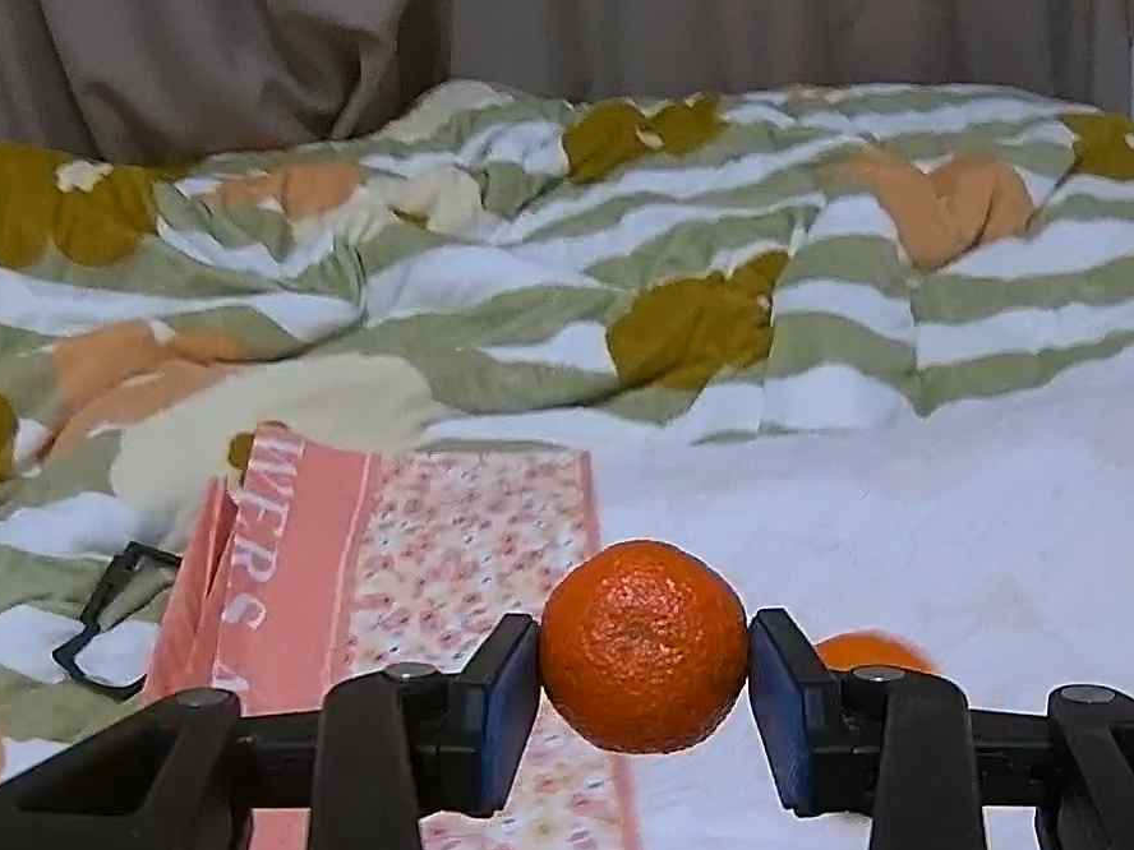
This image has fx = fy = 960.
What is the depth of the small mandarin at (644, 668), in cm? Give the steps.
True size ≈ 3.4 cm
Edges: (644, 539), (644, 754)
Size in the image = 754 - 539 = 215 px
Distance from the camera = focal length * true size / size in the image = 960 * 3.4 / 215 = 15.2 cm
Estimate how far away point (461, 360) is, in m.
0.815
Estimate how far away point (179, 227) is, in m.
0.943
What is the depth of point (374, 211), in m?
1.026
